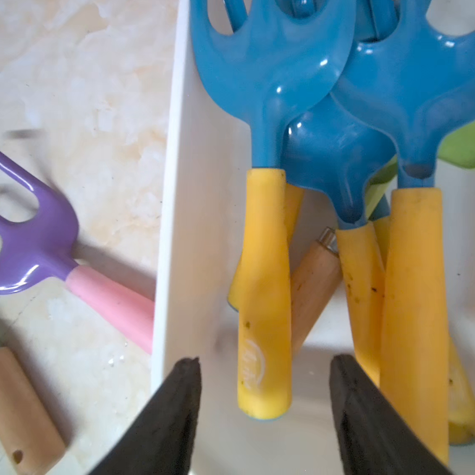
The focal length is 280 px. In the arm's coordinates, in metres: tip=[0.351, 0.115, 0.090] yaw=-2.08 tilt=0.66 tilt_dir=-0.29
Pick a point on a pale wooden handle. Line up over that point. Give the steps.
Pale wooden handle: pixel (34, 446)
Going straight down, the gripper lands at: (272, 359)
Error right in the picture ≈ -0.151 m
Error up in the picture ≈ -0.064 m
Picture right, in the arm's axes = (cos(yaw), sin(yaw)) = (cos(-2.08), sin(-2.08)) = (-0.487, -0.873)
Picture up, in the arm's axes = (-sin(yaw), cos(yaw)) = (0.873, -0.487)
Move = error right × picture right + error up × picture up = -0.151 × (-0.487, -0.873) + (-0.064) × (0.873, -0.487) = (0.018, 0.163) m
Target = tip + move = (0.351, 0.115) + (0.018, 0.163) = (0.369, 0.278) m
Length of the move = √(0.018² + 0.163²) = 0.164 m
Lined up already (within 0.02 m)? 0.164 ≥ 0.02, so no
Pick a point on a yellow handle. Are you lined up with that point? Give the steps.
Yellow handle: pixel (263, 330)
Going straight down, the gripper lands at: (272, 359)
Error right in the picture ≈ -0.004 m
Error up in the picture ≈ 0.011 m
Picture right, in the arm's axes = (cos(yaw), sin(yaw)) = (cos(-2.08), sin(-2.08)) = (-0.487, -0.873)
Picture up, in the arm's axes = (-sin(yaw), cos(yaw)) = (0.873, -0.487)
Move = error right × picture right + error up × picture up = -0.004 × (-0.487, -0.873) + 0.011 × (0.873, -0.487) = (0.012, -0.002) m
Target = tip + move = (0.351, 0.115) + (0.012, -0.002) = (0.363, 0.113) m
Length of the move = √(0.012² + (-0.002)²) = 0.012 m
Lined up (within 0.02 m)? 0.012 < 0.02, so yes
